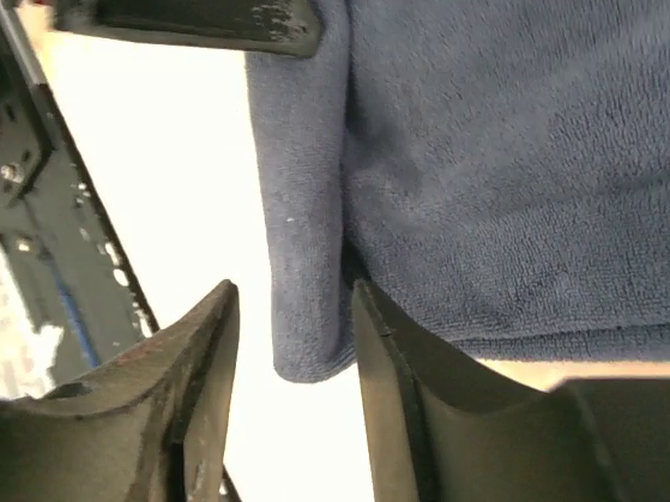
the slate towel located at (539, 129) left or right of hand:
Right
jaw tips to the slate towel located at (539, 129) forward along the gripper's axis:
0.05m
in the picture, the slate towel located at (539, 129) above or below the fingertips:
Above
